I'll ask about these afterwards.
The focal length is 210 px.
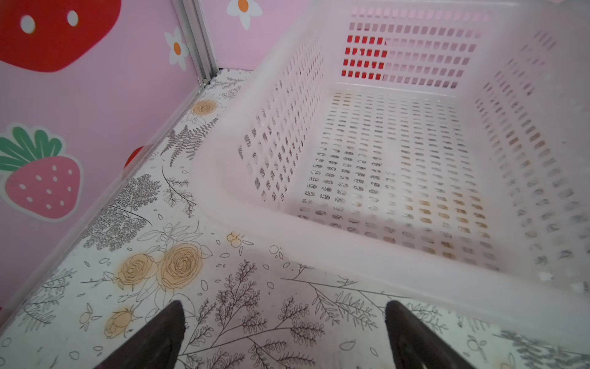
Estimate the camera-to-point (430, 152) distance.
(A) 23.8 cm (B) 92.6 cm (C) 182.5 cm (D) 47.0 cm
A
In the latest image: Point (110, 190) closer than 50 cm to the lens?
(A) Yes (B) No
A
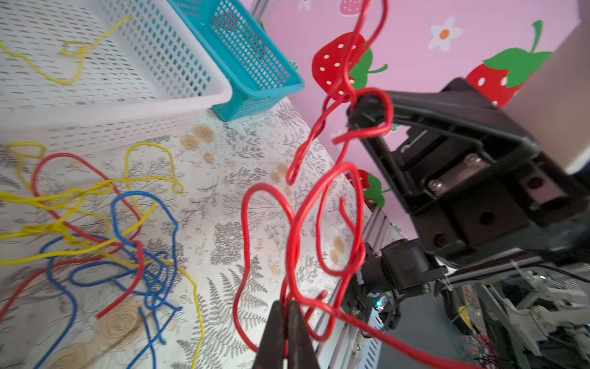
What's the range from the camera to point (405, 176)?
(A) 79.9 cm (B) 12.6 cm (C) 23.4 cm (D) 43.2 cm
B
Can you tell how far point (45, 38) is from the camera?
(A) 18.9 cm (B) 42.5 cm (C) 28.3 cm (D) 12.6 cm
C
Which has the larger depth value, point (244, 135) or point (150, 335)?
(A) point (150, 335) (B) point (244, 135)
B
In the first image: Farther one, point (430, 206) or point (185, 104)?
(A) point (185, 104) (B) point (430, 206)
A
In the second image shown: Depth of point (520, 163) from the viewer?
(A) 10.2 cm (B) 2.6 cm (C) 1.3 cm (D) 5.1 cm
A
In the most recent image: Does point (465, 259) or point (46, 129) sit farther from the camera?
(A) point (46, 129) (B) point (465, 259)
A
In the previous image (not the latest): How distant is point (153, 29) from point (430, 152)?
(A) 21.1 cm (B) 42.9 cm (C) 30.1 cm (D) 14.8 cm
B
